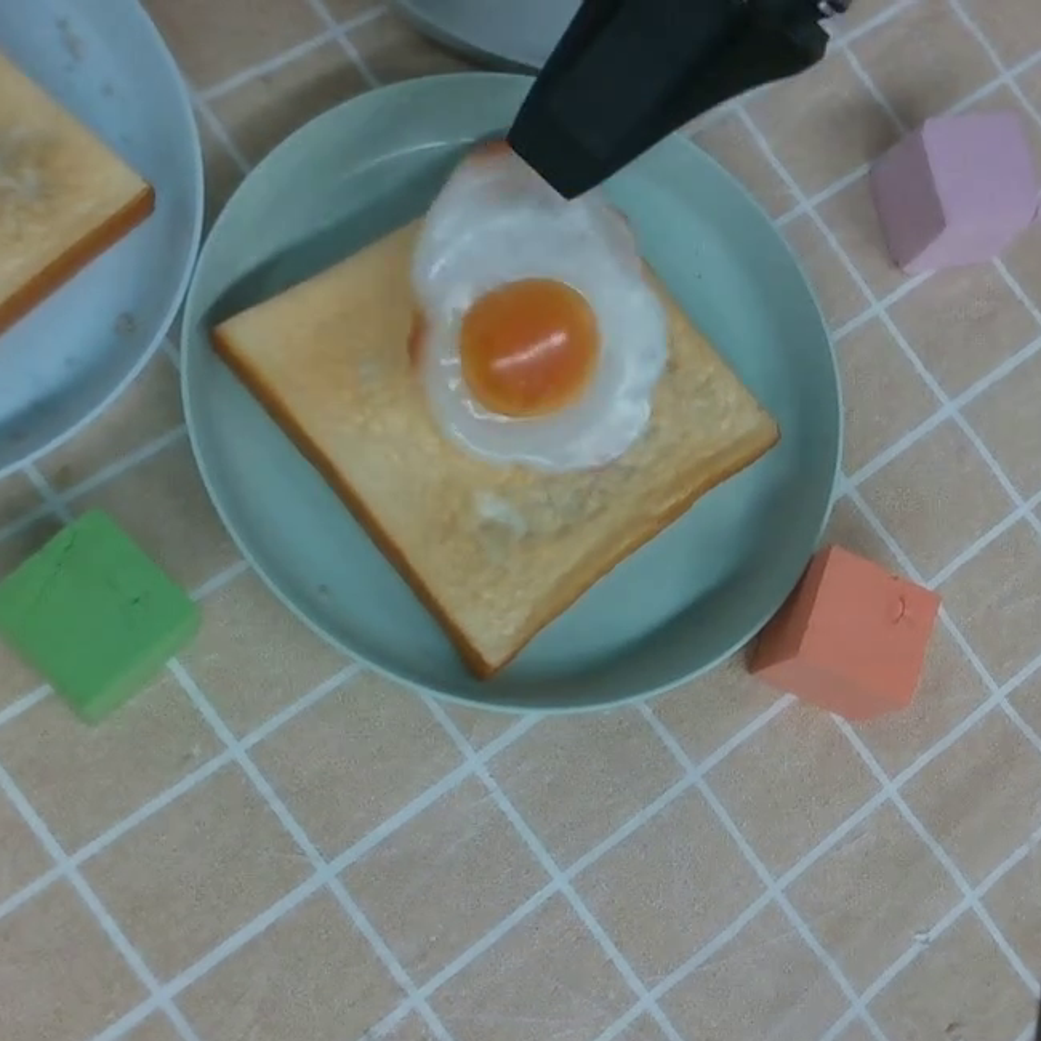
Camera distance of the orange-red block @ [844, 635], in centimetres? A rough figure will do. About 39 centimetres.
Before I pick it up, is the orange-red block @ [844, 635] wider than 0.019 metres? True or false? True.
